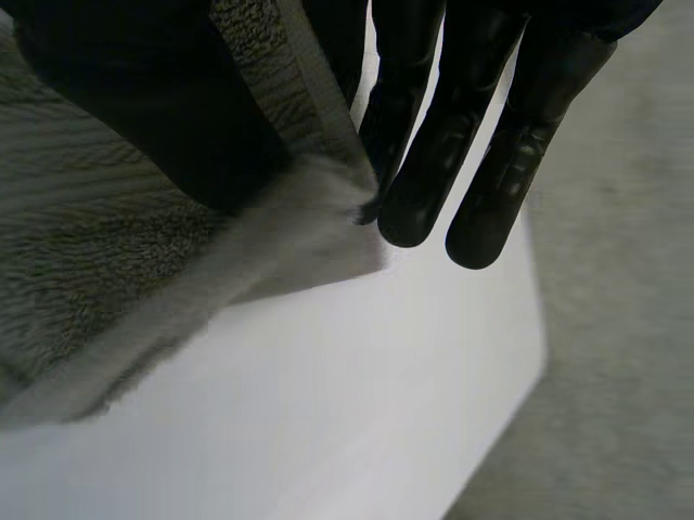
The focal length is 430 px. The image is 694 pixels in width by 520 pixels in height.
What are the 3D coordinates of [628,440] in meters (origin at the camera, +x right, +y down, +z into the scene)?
(0.404, 0.261, 0.599)

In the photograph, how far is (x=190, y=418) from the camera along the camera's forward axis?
0.696 ft

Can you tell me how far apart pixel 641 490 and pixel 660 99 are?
0.532 m

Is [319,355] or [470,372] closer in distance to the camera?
[319,355]

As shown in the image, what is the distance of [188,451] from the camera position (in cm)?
20.9

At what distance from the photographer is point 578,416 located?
0.637m

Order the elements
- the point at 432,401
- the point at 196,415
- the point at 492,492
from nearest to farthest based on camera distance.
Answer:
the point at 196,415 < the point at 432,401 < the point at 492,492

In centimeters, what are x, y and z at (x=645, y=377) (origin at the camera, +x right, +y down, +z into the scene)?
(40.6, 16.3, 56.8)

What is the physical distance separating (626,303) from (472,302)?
0.829 ft

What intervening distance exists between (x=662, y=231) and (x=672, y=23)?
9.28 inches

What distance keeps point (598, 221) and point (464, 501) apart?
56.9 cm

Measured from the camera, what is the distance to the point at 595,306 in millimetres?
587

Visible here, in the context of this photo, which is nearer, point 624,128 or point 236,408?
point 236,408

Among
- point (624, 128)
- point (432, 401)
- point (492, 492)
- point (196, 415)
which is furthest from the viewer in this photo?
point (492, 492)

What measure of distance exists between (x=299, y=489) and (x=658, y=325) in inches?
20.48

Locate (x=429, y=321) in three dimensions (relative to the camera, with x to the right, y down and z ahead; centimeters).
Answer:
(8.0, 6.0, 39.3)

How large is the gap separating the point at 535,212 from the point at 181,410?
0.552m

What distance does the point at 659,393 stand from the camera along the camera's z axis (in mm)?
561

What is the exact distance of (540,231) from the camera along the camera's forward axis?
61.0 centimetres

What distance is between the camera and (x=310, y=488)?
0.267 metres

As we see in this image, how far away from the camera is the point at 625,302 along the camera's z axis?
0.563 meters

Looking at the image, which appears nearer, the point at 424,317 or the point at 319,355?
the point at 319,355

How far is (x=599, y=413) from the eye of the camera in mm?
616
